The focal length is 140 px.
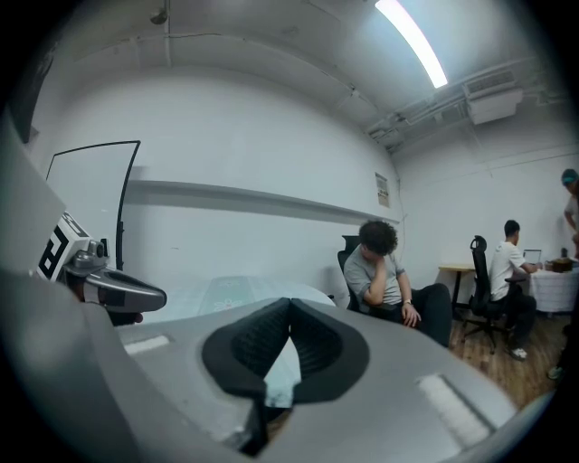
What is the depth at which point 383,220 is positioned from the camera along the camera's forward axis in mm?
2145

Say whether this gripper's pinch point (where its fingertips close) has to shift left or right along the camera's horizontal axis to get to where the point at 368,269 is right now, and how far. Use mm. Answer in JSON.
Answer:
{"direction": "right", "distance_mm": 580}

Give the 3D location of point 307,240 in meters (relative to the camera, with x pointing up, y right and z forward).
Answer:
(-0.104, 0.181, 1.496)

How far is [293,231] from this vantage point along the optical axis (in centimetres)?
142.6

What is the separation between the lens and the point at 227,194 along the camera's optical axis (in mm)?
1148

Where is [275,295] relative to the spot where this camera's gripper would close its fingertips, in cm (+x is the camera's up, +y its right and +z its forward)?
(-34.5, -8.7, 68.6)

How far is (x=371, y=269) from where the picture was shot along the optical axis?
0.907 m

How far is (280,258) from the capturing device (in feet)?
4.392

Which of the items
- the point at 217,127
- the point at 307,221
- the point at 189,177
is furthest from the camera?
the point at 307,221

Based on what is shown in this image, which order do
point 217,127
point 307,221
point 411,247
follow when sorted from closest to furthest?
point 217,127
point 307,221
point 411,247

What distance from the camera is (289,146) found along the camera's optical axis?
1.294m

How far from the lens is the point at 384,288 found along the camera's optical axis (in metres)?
0.749

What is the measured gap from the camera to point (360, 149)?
1928 mm

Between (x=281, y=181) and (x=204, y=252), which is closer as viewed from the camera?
(x=204, y=252)

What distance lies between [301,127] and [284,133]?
0.947ft

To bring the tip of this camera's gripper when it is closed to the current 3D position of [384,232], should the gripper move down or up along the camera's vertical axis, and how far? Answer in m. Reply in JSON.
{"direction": "up", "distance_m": 0.039}

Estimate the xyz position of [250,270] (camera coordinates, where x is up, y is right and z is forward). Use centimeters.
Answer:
(-36.9, -37.2, 120.0)

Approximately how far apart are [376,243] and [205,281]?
1.250 meters

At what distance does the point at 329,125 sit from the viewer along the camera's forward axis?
5.390 ft

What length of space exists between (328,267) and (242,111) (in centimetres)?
198.2

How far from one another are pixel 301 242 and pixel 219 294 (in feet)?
3.117

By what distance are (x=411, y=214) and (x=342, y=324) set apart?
3.251 meters

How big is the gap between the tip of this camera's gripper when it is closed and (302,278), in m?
1.419

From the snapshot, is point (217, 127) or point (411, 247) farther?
point (411, 247)

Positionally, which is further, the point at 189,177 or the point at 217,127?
the point at 217,127

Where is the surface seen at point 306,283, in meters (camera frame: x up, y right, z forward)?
(-0.586, 0.172, 1.452)

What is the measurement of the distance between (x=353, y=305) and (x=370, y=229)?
67.5 cm
